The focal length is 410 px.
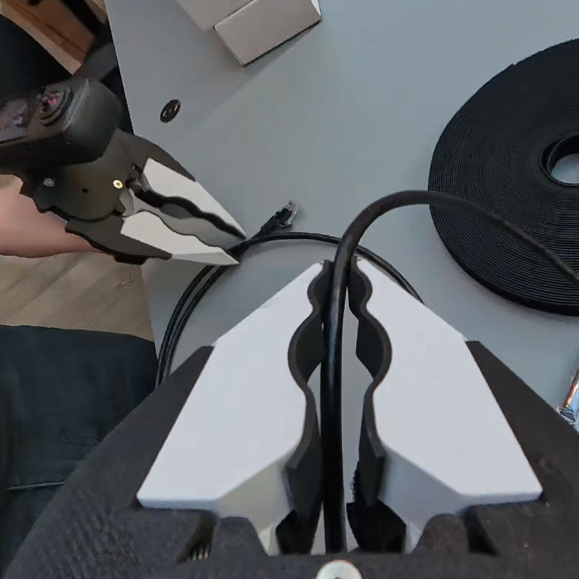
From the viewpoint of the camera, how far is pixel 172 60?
599 millimetres

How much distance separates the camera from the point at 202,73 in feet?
1.80

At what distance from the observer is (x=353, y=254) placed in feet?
0.43

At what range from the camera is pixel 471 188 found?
0.27m

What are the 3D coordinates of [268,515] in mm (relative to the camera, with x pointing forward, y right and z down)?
(71, -3, 39)

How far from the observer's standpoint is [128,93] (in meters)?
0.64

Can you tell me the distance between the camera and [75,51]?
1718 mm

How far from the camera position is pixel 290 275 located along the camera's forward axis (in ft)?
1.18

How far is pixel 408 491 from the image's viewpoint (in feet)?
0.21

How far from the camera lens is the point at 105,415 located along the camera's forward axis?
0.40m

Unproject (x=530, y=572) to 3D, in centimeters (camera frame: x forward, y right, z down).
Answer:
(4.9, 3.3, 3.8)
